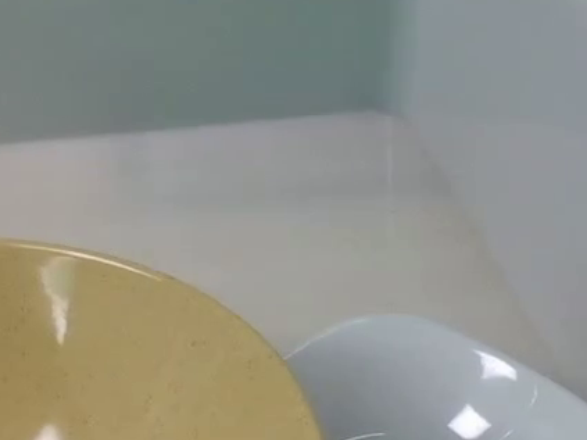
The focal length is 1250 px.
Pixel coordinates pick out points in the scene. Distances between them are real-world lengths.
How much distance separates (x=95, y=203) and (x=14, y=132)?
0.224 ft

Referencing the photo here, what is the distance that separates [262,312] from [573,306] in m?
0.127

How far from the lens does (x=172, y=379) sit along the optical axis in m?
0.383

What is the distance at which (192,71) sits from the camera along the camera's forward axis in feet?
2.033

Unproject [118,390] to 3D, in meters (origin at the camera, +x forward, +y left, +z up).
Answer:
(0.391, 0.055, -0.053)

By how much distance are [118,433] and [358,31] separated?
301 mm

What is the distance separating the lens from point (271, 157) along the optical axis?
24.41 inches

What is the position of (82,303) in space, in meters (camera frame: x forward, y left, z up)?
(0.402, 0.067, -0.027)

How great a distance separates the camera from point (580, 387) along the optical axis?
0.472 meters

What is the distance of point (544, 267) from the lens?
19.50 inches

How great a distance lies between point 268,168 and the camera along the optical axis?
0.610 metres

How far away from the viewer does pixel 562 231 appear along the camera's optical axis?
47.9 centimetres

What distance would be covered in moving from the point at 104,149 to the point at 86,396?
0.246 m

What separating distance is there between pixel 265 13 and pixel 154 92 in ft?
0.219

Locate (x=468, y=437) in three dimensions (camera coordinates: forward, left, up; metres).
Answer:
(0.429, -0.061, -0.076)

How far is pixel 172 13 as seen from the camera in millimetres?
603

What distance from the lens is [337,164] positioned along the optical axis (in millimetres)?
614
